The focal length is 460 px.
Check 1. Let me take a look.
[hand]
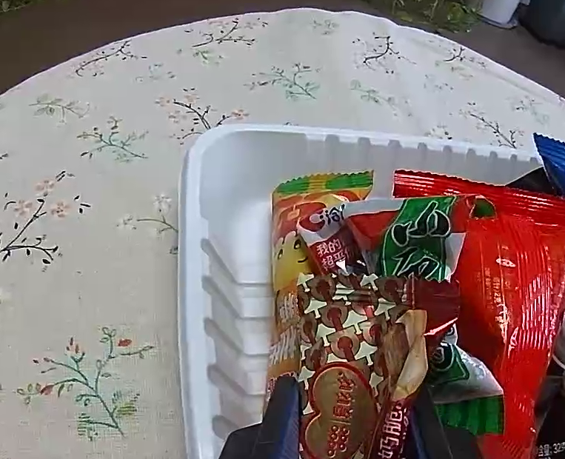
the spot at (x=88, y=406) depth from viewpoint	0.149 m
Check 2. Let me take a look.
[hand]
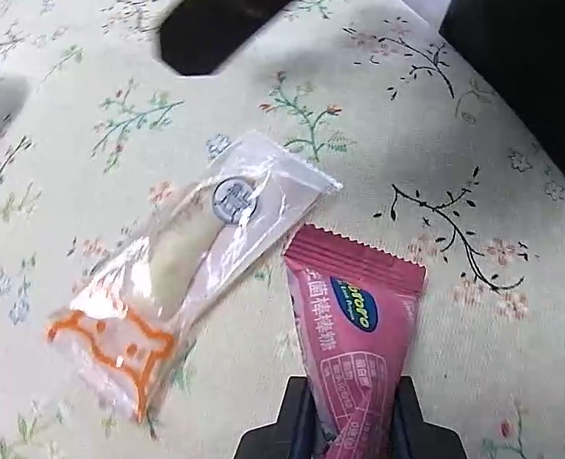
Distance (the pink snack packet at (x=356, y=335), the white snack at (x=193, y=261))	0.064 m
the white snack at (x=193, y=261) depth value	0.148 m
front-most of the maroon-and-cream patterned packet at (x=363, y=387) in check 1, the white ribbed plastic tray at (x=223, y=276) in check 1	the maroon-and-cream patterned packet
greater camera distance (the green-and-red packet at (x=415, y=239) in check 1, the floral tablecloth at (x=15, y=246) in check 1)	the floral tablecloth
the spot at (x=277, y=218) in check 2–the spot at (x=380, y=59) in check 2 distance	0.081 m
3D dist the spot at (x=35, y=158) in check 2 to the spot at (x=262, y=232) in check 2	0.113 m
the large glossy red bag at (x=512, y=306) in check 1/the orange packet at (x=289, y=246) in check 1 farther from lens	the orange packet
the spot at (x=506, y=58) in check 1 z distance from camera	1.561 m
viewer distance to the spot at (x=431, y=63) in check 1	0.354 m
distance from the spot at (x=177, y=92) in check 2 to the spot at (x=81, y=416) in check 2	0.129 m
